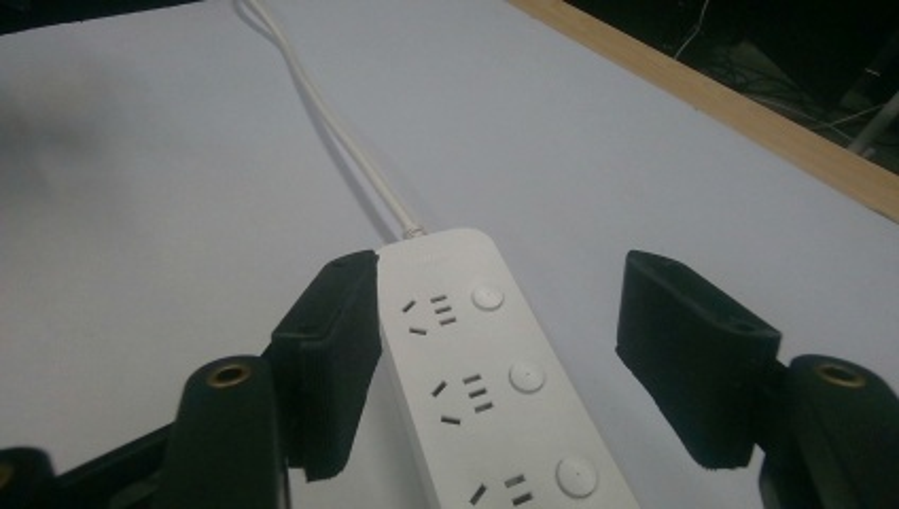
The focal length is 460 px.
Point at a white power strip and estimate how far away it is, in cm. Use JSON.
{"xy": [509, 450], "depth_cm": 17.3}
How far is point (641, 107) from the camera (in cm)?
38.6
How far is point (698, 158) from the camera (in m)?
0.35
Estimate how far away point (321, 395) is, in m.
0.07
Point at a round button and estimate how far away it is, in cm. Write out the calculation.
Location: (575, 474)
Endpoints: (558, 478), (596, 478)
Size in the image = 596 - 558 = 38 px
True size ≈ 1.4 cm
Depth = focal length · true size / size in the image = 460 · 1.4 / 38 = 16.9 cm
